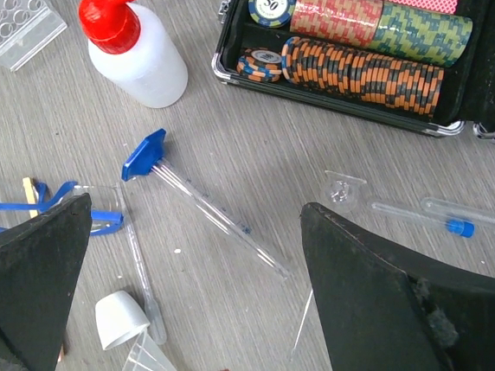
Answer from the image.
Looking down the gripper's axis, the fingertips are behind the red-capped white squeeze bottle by 13.8 cm.
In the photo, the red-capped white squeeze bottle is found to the left of the gripper.
